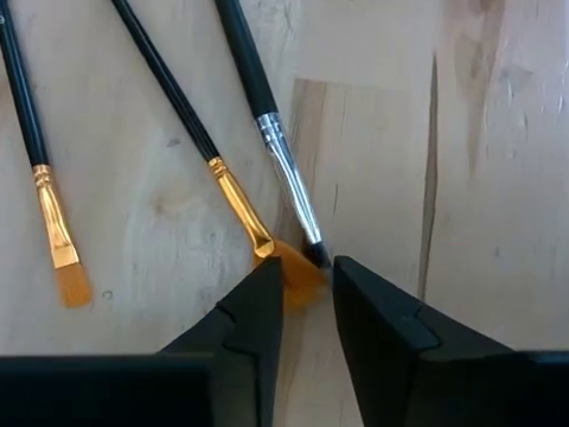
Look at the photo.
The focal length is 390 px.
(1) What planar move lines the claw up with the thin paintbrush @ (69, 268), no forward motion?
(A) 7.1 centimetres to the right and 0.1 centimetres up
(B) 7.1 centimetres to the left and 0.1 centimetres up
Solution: B
